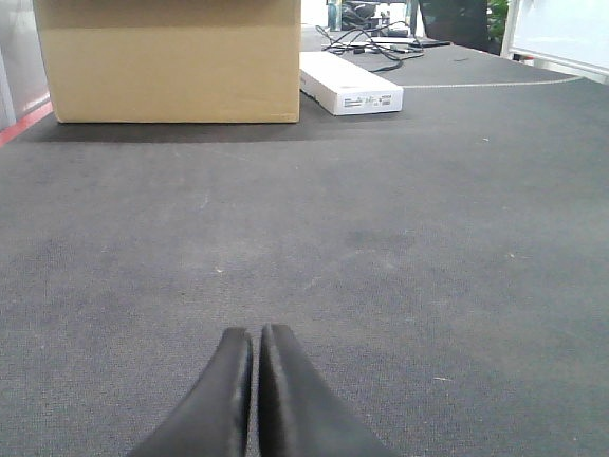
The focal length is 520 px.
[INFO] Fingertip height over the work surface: 16 cm
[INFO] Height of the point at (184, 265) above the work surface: 0 cm
